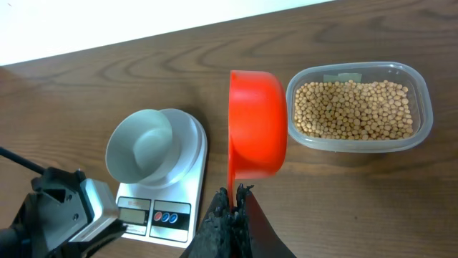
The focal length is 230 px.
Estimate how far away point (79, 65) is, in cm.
64.7
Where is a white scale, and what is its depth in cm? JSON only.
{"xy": [158, 205], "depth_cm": 36.7}
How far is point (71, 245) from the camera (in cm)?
21.1
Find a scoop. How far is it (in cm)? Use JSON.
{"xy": [258, 113], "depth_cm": 9.6}
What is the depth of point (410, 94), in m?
0.282
